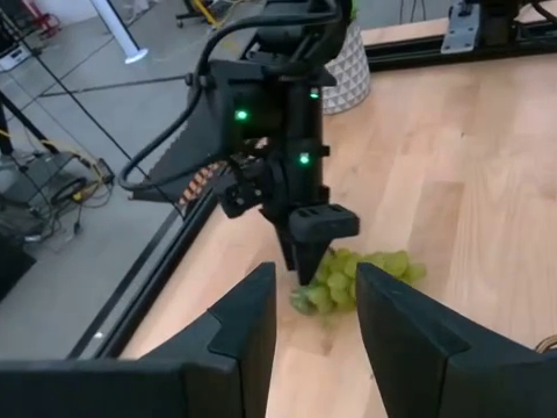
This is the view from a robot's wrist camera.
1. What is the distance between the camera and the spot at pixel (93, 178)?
I'd estimate 274 centimetres.
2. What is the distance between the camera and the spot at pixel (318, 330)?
I'd estimate 40 centimetres.
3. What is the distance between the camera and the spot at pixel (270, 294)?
I'd estimate 8 centimetres.
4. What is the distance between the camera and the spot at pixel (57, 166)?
I'd estimate 278 centimetres.
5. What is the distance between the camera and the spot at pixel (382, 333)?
I'd estimate 9 centimetres.
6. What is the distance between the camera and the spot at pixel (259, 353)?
I'd estimate 7 centimetres.
